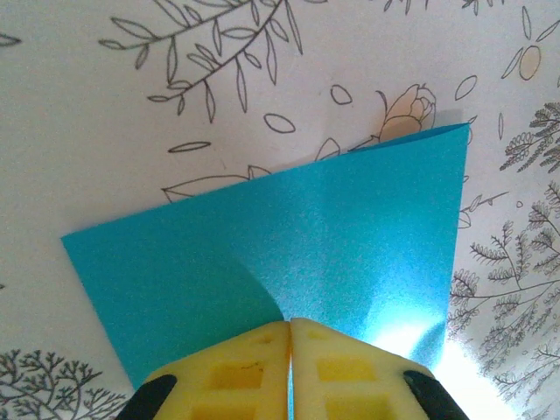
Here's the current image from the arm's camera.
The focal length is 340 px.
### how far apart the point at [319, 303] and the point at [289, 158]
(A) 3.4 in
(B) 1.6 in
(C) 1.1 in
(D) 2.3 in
(B)

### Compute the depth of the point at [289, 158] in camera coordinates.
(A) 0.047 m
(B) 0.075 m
(B)

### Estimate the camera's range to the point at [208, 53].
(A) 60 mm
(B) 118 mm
(A)

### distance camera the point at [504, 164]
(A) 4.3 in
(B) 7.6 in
(A)

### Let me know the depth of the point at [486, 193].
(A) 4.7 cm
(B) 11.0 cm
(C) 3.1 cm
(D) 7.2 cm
(B)

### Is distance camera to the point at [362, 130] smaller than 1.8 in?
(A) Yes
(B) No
(B)

